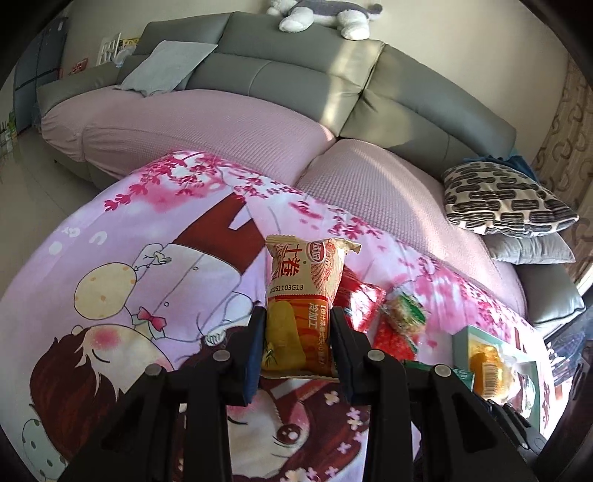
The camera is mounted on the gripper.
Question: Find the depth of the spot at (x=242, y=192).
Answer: Roughly 29.5 cm from the viewpoint.

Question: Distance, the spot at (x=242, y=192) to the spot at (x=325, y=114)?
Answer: 67.2 cm

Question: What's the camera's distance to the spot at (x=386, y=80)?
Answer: About 69.5 cm from the camera.

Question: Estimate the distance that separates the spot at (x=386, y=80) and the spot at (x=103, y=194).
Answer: Approximately 103.6 cm.

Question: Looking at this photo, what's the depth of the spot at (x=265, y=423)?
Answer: 14.0 cm.

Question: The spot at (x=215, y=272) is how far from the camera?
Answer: Somewhere near 20.0 cm.

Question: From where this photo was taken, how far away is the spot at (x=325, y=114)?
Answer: I'd estimate 75.2 cm.

